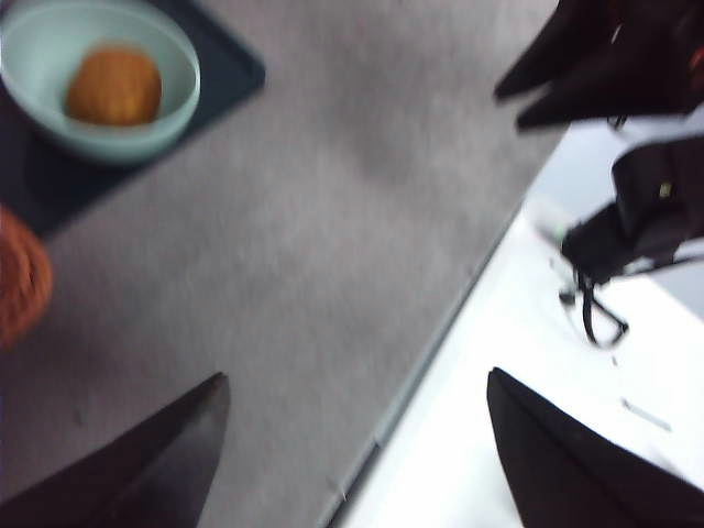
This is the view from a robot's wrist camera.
Q1. In this wrist-cam shot, is the golden oval fruit @ column 114, row 87 right of the fingers?
A1. no

Q2. How much do I need to move up or down, in my own frame, to center the gripper on the golden oval fruit @ column 114, row 87?
A2. 64 mm up

